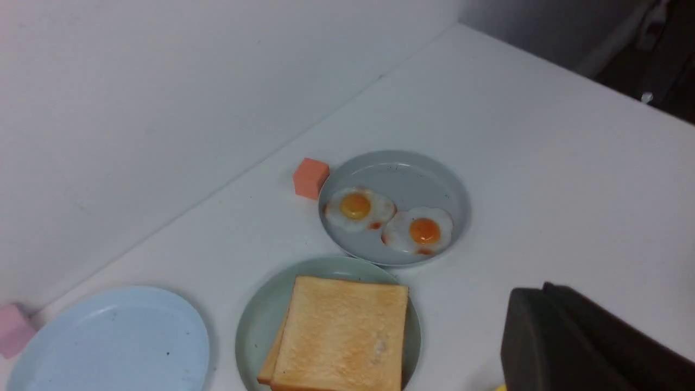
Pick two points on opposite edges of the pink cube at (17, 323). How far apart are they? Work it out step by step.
Physical span ≈ 4.6 cm
Opposite edges: (17, 307), (17, 353)
Span in pixels = 353 - 307 = 46 px
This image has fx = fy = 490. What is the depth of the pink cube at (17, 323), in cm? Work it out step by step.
Depth = focal length * physical span / span in pixels = 490 * 4.6 / 46 = 49.0 cm
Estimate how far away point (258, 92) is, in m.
0.595
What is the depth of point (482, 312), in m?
0.518
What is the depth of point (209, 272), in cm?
55.8
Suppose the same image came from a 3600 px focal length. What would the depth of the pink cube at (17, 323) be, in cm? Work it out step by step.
Depth = focal length * physical span / span in pixels = 3600 * 4.6 / 46 = 360.0 cm
